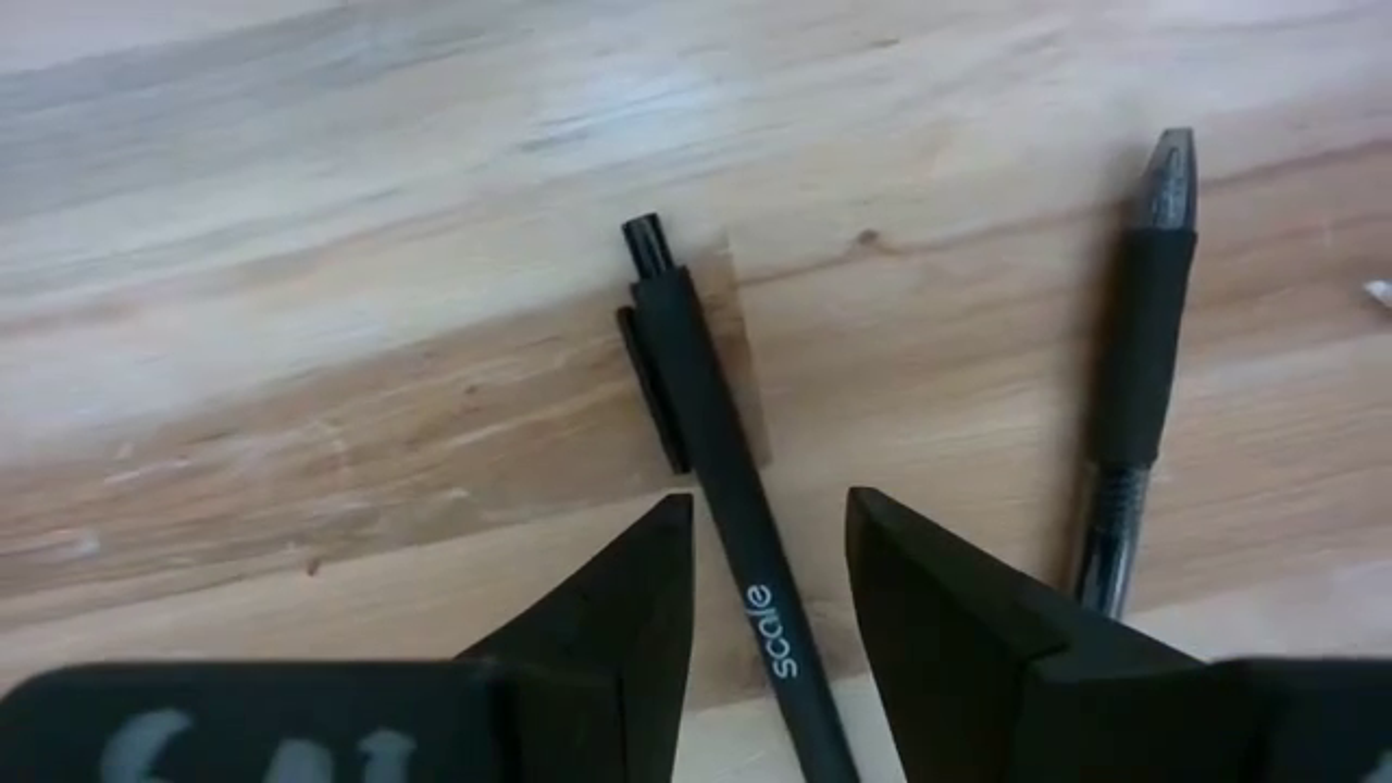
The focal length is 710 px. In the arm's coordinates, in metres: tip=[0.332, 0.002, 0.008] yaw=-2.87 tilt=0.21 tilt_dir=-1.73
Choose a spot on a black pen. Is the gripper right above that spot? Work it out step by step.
Black pen: pixel (707, 414)
Where the gripper would land: (756, 499)
Error right in the image ≈ -0.008 m
Error up in the image ≈ 0.015 m
Image right, in the arm's axes = (cos(yaw), sin(yaw)) = (cos(-2.87), sin(-2.87)) = (-0.963, -0.268)
Image up, in the arm's axes = (-sin(yaw), cos(yaw)) = (0.268, -0.963)
Move = error right × image right + error up × image up = -0.008 × (-0.963, -0.268) + 0.015 × (0.268, -0.963) = (0.012, -0.012) m
New position = tip + move = (0.332, 0.002) + (0.012, -0.012) = (0.344, -0.010) m
Length of the move = √(0.012² + (-0.012)²) = 0.017 m
Lined up (within 0.02 m)? 0.017 < 0.02, so yes
